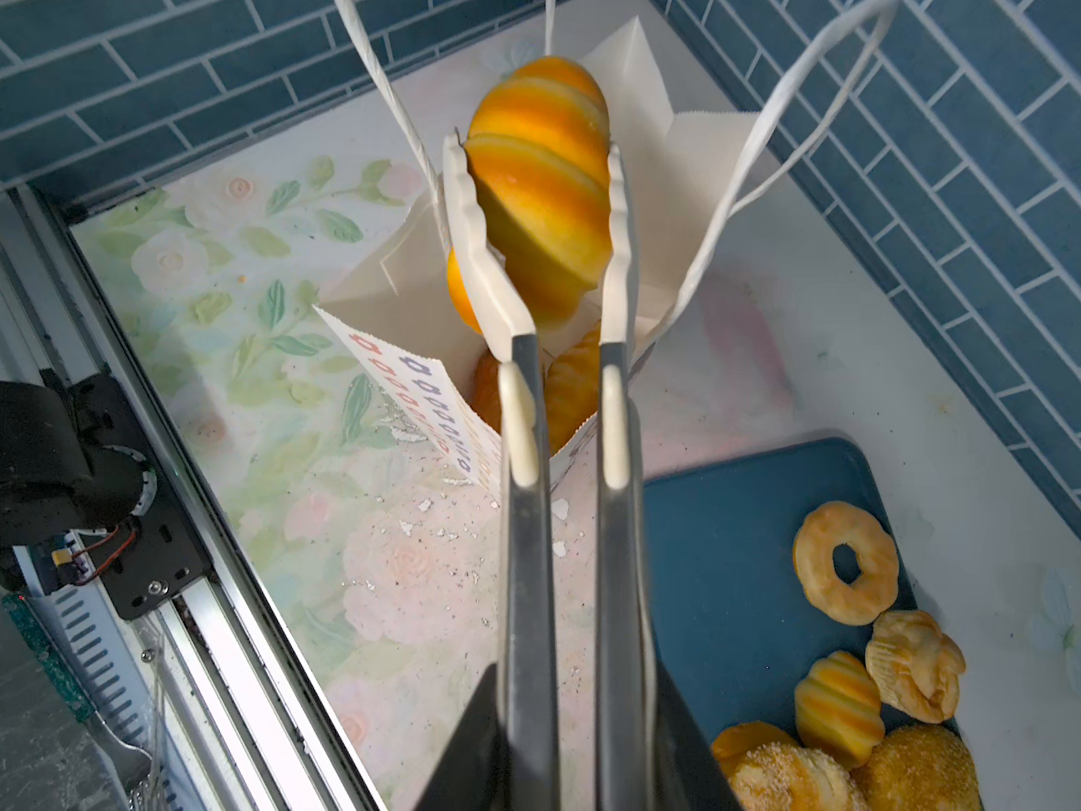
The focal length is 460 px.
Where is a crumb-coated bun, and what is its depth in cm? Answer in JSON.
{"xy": [919, 770], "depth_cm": 38.2}
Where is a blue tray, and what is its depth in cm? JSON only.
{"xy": [744, 634], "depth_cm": 43.5}
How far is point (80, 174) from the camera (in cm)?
47.2
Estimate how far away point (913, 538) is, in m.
0.48
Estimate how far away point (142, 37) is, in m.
0.42
